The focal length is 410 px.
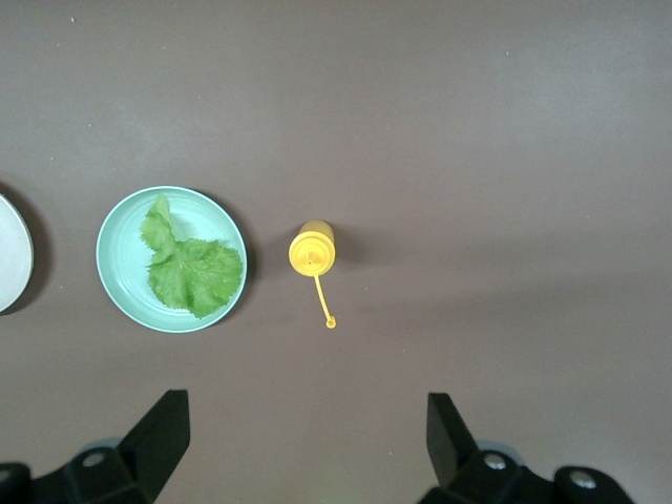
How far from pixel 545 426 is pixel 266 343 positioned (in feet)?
1.454

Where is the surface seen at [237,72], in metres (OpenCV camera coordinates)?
(-0.127, -0.228, 0.511)

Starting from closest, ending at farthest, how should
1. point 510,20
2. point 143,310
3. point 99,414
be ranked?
1. point 510,20
2. point 143,310
3. point 99,414

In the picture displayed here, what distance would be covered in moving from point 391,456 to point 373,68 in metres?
0.560

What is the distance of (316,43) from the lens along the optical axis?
1.656 feet

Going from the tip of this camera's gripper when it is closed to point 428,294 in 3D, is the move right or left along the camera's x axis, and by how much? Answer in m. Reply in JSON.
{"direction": "right", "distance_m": 0.138}

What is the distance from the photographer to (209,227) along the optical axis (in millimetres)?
545

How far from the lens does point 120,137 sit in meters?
0.525

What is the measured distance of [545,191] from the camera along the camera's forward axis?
545 millimetres

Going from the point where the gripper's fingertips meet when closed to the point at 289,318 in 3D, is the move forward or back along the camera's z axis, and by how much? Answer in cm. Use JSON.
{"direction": "forward", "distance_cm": 41.4}

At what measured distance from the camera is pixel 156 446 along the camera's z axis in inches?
4.84

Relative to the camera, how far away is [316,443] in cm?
61.9

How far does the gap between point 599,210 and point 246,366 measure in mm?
542

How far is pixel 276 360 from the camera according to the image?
59.1 cm

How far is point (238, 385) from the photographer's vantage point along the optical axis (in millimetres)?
598

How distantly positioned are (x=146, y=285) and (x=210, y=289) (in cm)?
9.1

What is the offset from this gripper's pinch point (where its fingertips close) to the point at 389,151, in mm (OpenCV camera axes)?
(77, -193, 368)

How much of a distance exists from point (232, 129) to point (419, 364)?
0.418 meters

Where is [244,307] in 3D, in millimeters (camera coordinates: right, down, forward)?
(-133, 75, 574)

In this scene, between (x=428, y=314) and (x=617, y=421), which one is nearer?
(x=428, y=314)

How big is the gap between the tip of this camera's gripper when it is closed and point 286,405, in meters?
0.478

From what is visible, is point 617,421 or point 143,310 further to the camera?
point 617,421

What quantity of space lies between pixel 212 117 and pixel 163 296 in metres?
0.246

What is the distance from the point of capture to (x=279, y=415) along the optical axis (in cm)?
60.9

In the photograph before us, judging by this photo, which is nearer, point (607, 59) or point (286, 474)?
point (607, 59)

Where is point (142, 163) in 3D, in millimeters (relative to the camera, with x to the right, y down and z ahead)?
(-259, -119, 532)

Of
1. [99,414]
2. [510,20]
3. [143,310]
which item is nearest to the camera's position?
[510,20]
